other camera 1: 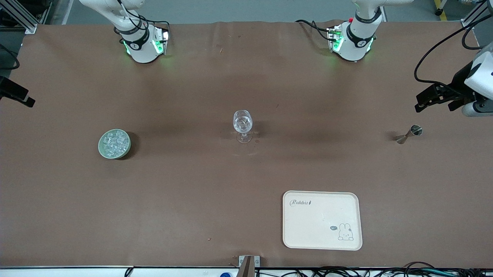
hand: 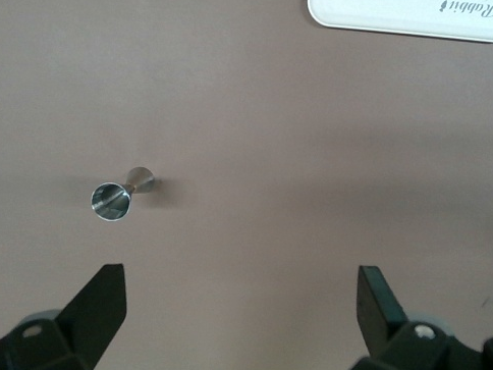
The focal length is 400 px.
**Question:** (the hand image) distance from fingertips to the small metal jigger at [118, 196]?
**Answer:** About 14.4 inches

